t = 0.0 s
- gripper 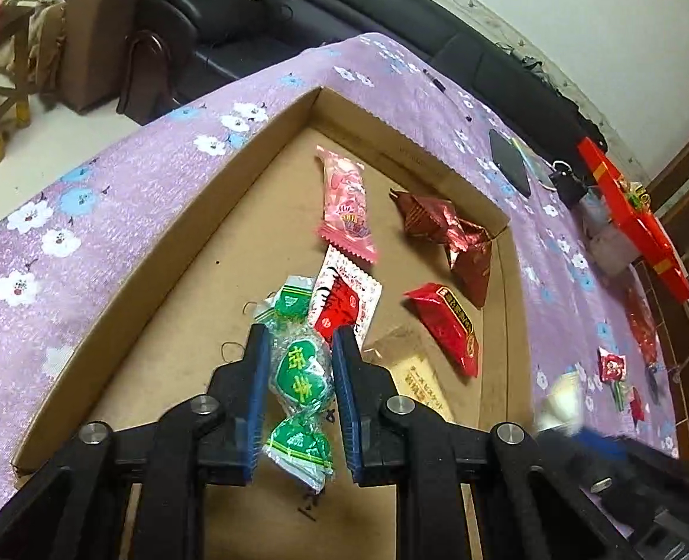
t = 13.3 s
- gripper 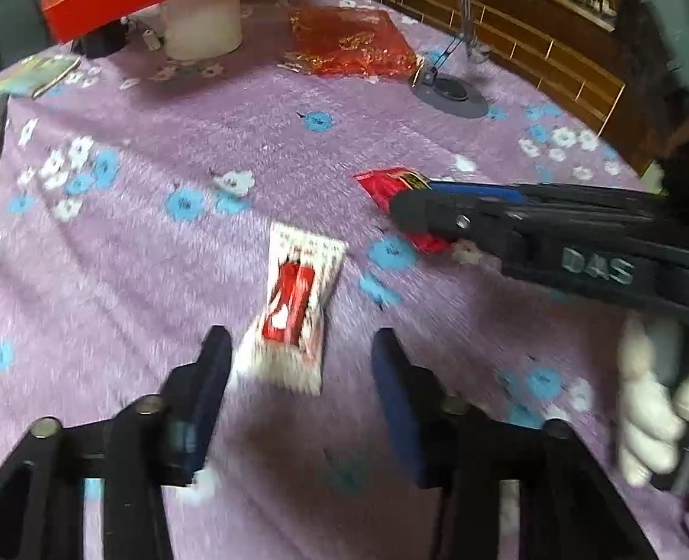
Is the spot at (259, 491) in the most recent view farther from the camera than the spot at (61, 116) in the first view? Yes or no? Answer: no
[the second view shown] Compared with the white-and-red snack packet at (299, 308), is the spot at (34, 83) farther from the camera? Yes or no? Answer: yes
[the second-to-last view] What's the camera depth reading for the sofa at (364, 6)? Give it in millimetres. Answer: around 1202 millimeters
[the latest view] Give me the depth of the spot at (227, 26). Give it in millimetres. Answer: around 285 millimeters
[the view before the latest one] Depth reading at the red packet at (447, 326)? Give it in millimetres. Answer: around 218 millimeters
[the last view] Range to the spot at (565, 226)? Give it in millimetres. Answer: around 81 millimeters
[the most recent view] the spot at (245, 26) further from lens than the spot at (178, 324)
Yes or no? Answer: yes
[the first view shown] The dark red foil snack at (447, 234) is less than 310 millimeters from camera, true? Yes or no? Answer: yes
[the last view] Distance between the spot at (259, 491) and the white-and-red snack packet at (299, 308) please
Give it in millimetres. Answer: around 83 millimeters
